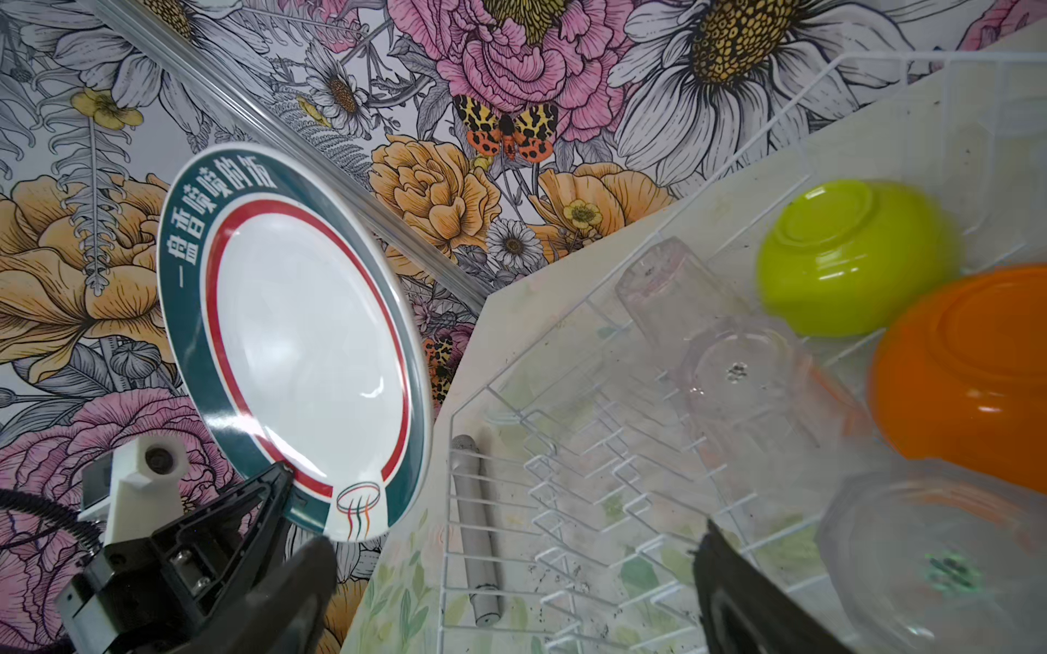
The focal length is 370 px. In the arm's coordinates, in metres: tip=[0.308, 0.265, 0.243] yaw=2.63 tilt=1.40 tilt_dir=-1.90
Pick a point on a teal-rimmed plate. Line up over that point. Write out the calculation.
Teal-rimmed plate: at (306, 339)
Spot straight below the gripper: below the image
Offset right in the image ~ -0.101 m
Offset up in the image ~ 0.120 m
Image right, in the arm's axes = (cos(yaw), sin(yaw)) = (cos(2.63), sin(2.63)) = (-0.872, 0.490)
Image up, in the arm's axes = (-sin(yaw), cos(yaw)) = (-0.490, -0.872)
Move = offset right * image right + offset up * image up = -0.101 * (-0.872, 0.490) + 0.120 * (-0.490, -0.872) = (0.029, -0.154) m
Goal = tip + move = (0.308, 0.265) + (0.029, -0.154) = (0.337, 0.111) m
Length of the move = sqrt(0.029**2 + (-0.154)**2) = 0.157 m
Lined up to begin with (within 0.02 m)? 0.157 >= 0.02, so no
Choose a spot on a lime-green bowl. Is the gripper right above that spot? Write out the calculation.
Lime-green bowl: at (855, 255)
Spot straight below the gripper: below the image
Offset right in the image ~ 0.143 m
Offset up in the image ~ 0.163 m
Image right, in the arm's axes = (cos(yaw), sin(yaw)) = (cos(2.63), sin(2.63)) = (-0.872, 0.490)
Image up, in the arm's axes = (-sin(yaw), cos(yaw)) = (-0.490, -0.872)
Move = offset right * image right + offset up * image up = 0.143 * (-0.872, 0.490) + 0.163 * (-0.490, -0.872) = (-0.205, -0.072) m
Goal = tip + move = (0.308, 0.265) + (-0.205, -0.072) = (0.103, 0.193) m
Length of the move = sqrt((-0.205)**2 + (-0.072)**2) = 0.217 m
Lined up (within 0.02 m)? 0.217 >= 0.02, so no
